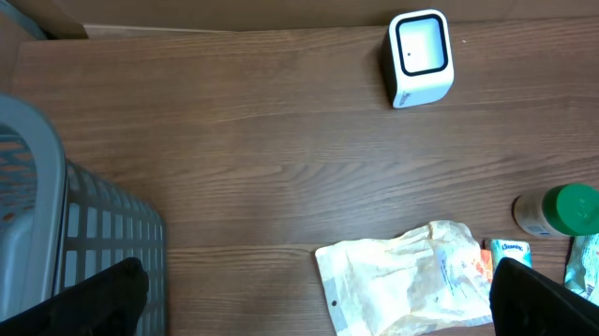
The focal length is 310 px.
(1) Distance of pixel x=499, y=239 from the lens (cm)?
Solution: about 43.0 cm
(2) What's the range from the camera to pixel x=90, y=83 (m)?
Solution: about 0.532 m
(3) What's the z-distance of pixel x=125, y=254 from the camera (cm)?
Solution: about 31.7 cm
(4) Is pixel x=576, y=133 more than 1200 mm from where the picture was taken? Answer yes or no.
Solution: no
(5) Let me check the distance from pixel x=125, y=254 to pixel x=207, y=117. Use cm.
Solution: about 26.3 cm
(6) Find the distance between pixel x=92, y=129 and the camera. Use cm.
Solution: about 51.1 cm
